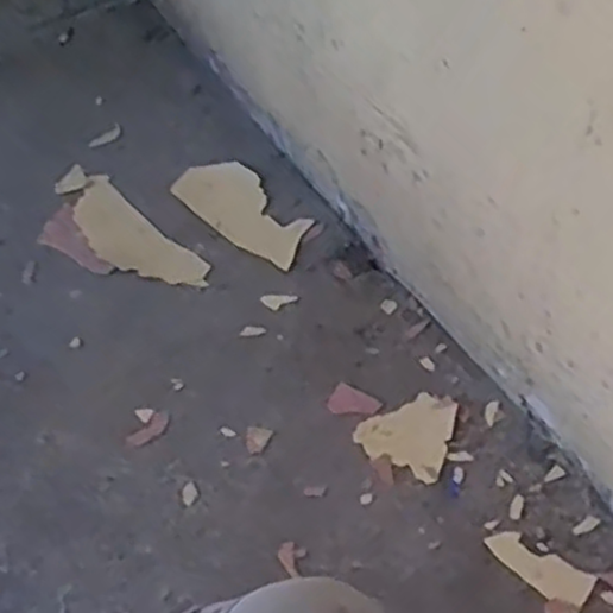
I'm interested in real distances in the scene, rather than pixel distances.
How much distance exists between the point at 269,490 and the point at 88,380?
0.228 m

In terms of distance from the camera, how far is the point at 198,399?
0.850 metres

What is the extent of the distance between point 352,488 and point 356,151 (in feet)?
1.013

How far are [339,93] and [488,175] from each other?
240 millimetres

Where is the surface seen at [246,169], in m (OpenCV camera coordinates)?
(-0.068, -0.157, 1.023)

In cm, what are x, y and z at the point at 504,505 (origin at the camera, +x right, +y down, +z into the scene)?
(16.3, 16.4, 74.0)

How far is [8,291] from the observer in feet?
3.128

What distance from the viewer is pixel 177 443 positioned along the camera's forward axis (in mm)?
822

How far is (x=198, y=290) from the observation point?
93.1 centimetres

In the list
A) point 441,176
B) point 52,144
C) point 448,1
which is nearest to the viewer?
point 448,1

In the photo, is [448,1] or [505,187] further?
[505,187]

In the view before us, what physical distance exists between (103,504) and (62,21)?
0.724 m

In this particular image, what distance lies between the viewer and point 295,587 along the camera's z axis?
1.660ft

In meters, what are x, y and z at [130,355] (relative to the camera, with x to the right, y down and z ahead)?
(-0.175, 0.049, 0.897)

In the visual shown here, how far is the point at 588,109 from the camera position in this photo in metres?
0.486

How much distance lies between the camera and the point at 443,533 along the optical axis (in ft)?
2.410

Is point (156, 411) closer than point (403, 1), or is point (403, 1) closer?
point (403, 1)

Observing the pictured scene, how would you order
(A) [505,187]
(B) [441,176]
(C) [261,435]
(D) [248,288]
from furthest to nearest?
(D) [248,288], (C) [261,435], (B) [441,176], (A) [505,187]

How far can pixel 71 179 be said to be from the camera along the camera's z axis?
1059 mm

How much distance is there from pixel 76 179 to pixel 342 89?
390 mm

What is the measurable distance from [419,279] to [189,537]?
1.052 ft

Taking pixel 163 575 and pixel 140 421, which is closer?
pixel 163 575

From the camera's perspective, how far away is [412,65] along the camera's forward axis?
0.639 m
